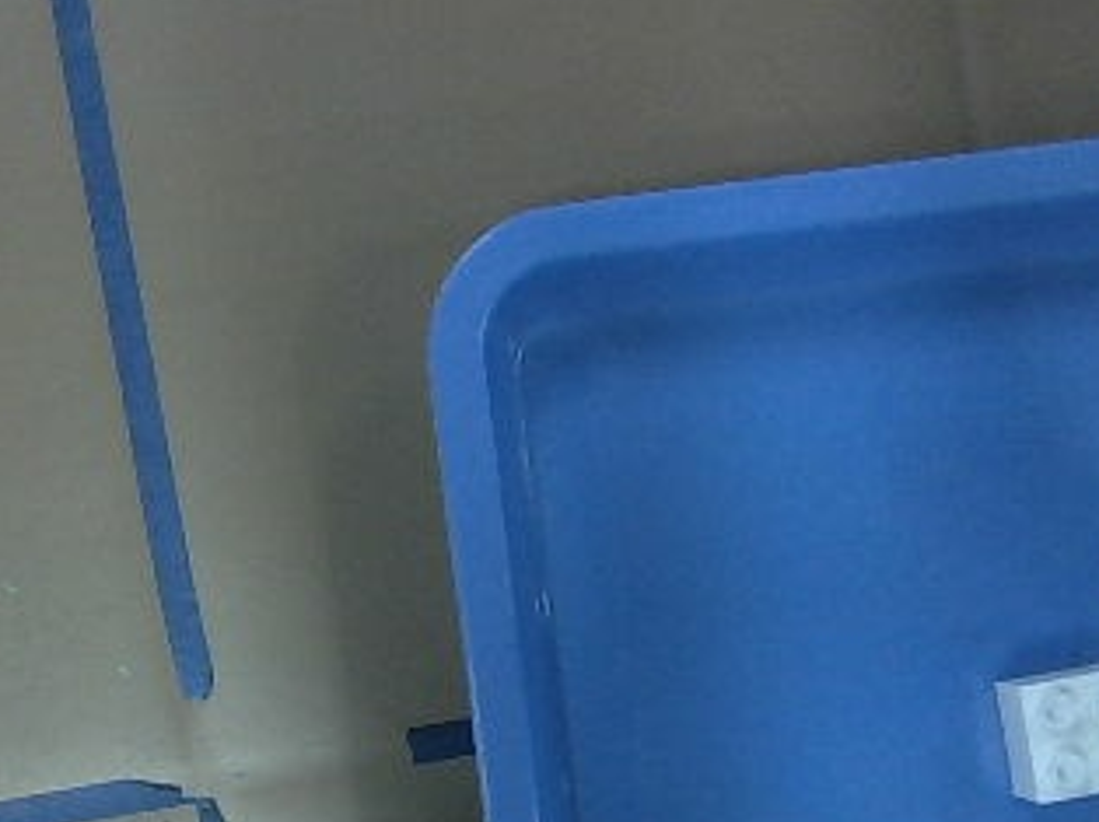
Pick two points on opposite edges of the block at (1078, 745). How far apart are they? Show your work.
True size: about 3.3 cm
Edges: (1065, 673), (1088, 797)
Size in the image = sqrt((1088 - 1065)^2 + (797 - 673)^2) = 126 px
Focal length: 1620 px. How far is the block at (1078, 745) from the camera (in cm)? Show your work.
Distance = focal length * true size / size in the image = 1620 * 3.3 / 126 = 42.4 cm
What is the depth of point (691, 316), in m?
0.444
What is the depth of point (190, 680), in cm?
45.0
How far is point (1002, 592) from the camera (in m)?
0.447
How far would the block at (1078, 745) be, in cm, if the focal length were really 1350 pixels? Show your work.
Distance = focal length * true size / size in the image = 1350 * 3.3 / 126 = 35.4 cm
